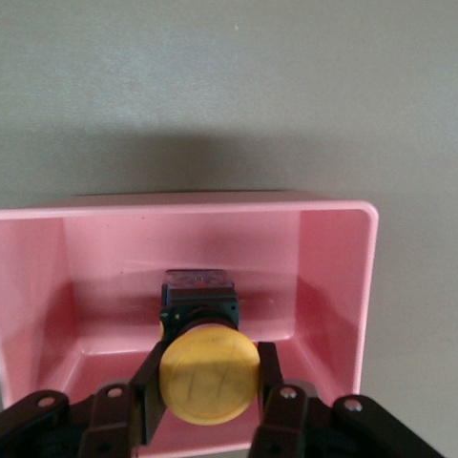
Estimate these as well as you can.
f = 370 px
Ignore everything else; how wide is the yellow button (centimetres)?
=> 3.5 cm.
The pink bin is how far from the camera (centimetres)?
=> 19.5 cm.
